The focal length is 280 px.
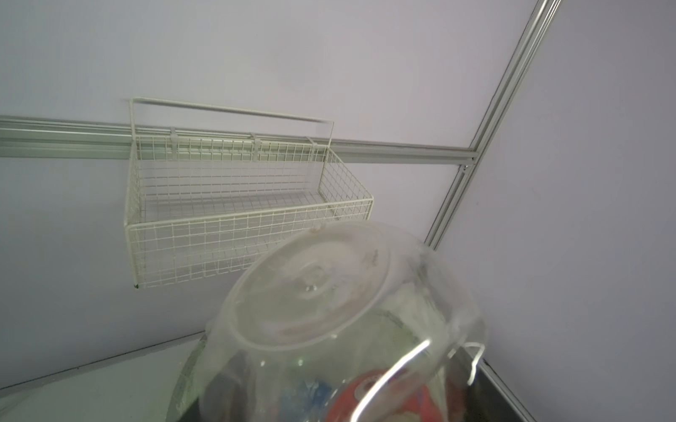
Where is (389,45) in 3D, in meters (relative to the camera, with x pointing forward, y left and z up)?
(0.446, -0.083, 0.251)

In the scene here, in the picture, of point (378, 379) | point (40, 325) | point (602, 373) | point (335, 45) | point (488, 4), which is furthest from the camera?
point (602, 373)

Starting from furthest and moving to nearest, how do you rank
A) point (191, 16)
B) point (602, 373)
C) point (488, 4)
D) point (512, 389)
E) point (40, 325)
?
point (512, 389)
point (602, 373)
point (488, 4)
point (40, 325)
point (191, 16)

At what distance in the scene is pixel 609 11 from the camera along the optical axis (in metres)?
0.479

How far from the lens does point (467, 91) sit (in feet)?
1.942

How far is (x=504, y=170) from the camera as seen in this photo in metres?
0.668

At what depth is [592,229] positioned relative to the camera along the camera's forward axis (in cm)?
53.4

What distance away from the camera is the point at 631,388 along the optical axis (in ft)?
1.674

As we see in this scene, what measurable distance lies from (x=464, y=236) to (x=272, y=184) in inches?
21.83

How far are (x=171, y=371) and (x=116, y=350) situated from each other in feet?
0.350

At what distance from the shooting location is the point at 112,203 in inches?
15.65

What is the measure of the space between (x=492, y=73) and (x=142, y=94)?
644mm

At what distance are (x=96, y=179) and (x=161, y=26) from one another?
0.647 ft

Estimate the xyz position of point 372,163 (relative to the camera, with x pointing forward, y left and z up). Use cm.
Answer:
(57.3, -7.0, 9.2)

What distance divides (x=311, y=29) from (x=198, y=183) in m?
0.260

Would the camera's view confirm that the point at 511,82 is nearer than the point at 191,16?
No

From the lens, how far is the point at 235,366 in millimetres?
85

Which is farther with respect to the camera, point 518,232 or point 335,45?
point 518,232

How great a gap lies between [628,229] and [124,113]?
2.626 ft

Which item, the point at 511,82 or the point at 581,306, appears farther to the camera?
the point at 511,82

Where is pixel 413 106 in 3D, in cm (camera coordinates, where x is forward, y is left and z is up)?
(54.2, -14.8, 19.1)

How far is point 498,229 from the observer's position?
69.2 centimetres

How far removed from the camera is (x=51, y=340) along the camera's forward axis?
46.9 centimetres
